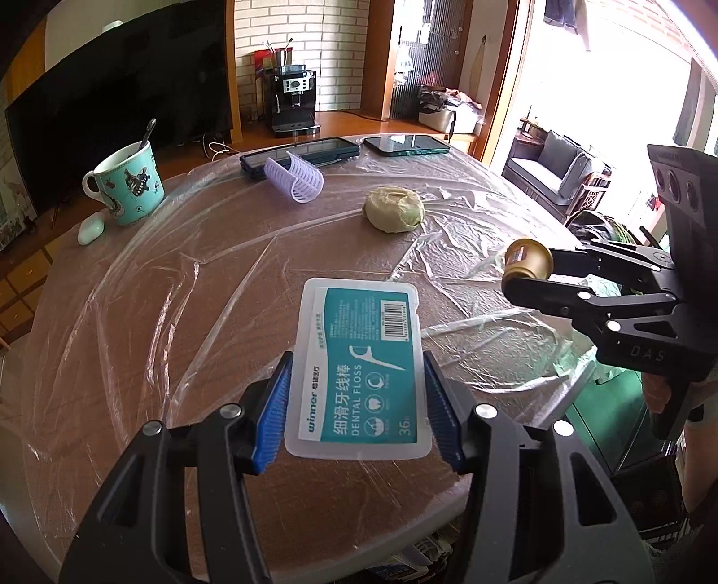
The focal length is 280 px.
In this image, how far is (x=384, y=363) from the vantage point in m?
0.106

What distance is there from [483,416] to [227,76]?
4.510 feet

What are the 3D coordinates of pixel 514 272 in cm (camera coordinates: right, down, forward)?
(9.1, -1.2, 14.0)

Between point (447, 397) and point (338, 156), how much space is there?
0.342 meters

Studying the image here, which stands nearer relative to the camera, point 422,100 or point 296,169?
point 296,169

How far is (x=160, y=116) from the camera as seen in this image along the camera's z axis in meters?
0.816

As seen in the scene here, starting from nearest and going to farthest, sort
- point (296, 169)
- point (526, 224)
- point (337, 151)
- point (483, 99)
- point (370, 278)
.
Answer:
point (370, 278) < point (296, 169) < point (526, 224) < point (337, 151) < point (483, 99)

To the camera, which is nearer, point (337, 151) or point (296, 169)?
point (296, 169)

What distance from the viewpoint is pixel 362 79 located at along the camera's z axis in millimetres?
1394

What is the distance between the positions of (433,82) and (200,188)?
1.731 m

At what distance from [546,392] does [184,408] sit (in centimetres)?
24.9

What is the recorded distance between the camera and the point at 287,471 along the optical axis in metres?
0.124

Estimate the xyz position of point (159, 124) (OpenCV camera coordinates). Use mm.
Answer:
(-902, -777, 844)

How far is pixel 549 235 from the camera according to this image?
0.290 metres

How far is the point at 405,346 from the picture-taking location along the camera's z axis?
0.366 ft

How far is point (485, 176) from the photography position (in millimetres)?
371

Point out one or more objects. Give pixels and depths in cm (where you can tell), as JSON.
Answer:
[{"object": "lilac curved basket", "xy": [297, 182], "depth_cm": 25.6}, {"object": "table", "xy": [112, 360]}, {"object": "clear dental floss box", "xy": [360, 365]}, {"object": "teal mug", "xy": [127, 183]}]

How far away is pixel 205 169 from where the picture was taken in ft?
1.065
